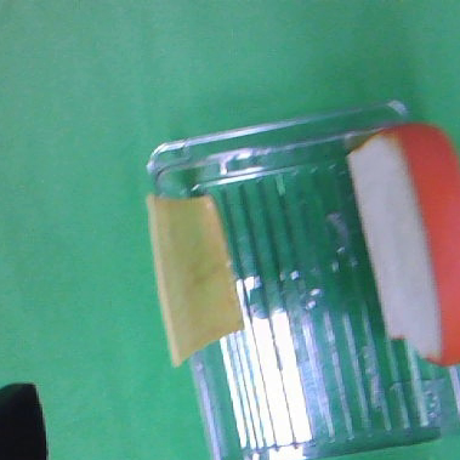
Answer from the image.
[INFO] the slice @ (422, 236) left/right of gripper: Right
[INFO] gripper-frame vertical shift to the slice @ (422, 236): 0.4 cm up
[INFO] the green cloth @ (37, 106) lateral offset from the gripper axis: 14.4 cm left
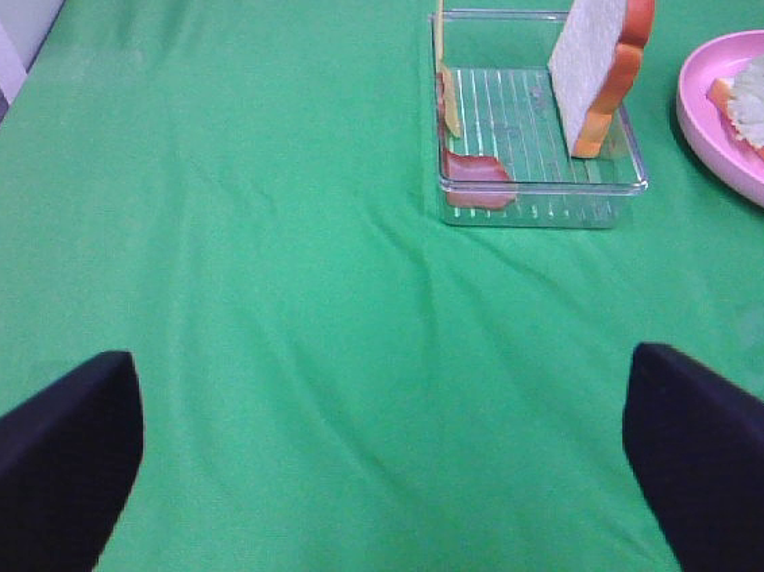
[INFO] the bread slice @ (595, 58) left/right of gripper: Right
[INFO] gripper-frame vertical shift to the bread slice @ (595, 58): 1.2 cm up
[INFO] the green cloth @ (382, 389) lateral offset from the gripper axis: 0.4 cm right
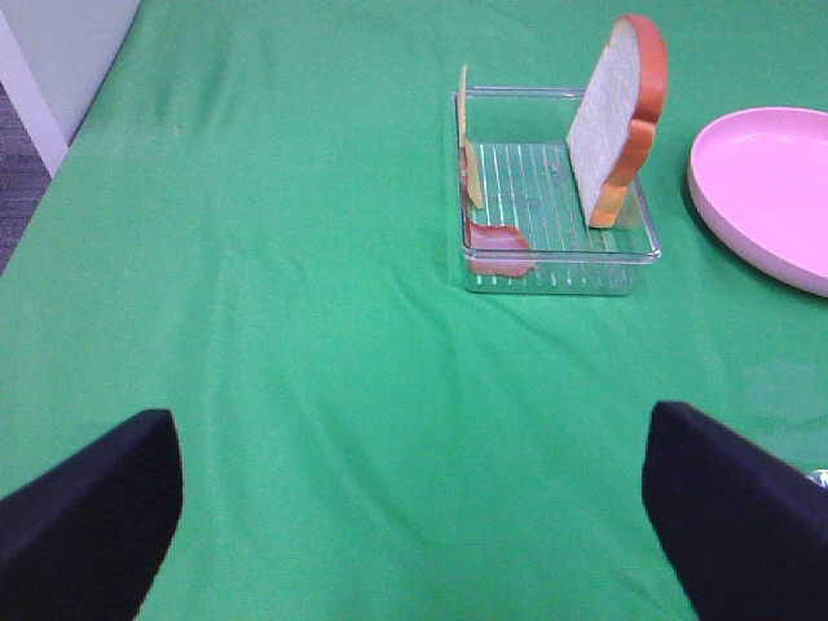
[INFO] the bread slice @ (611, 136) left/right of gripper: Right
[INFO] gripper-frame vertical shift to the bread slice @ (611, 136): 0.6 cm up
[INFO] the green cloth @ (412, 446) lateral offset from the gripper axis: 0.4 cm right
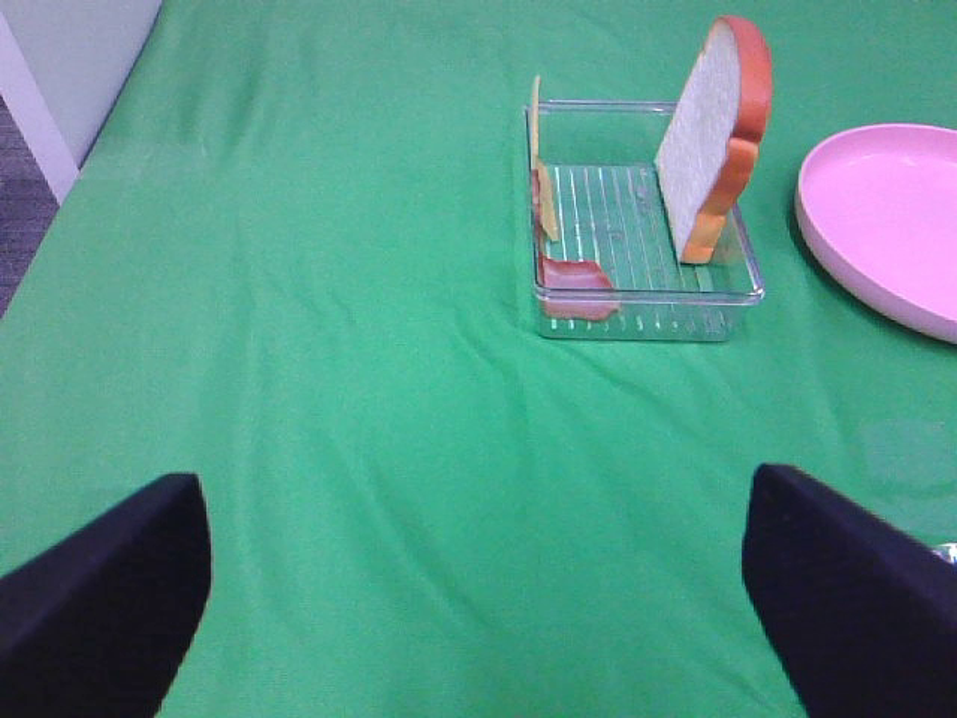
[INFO] the bread slice @ (706, 157) left/right of gripper: Right
[INFO] gripper-frame vertical shift to the bread slice @ (706, 157): 0.6 cm up
[INFO] the green cloth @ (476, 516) lateral offset from the gripper axis: 0.4 cm right
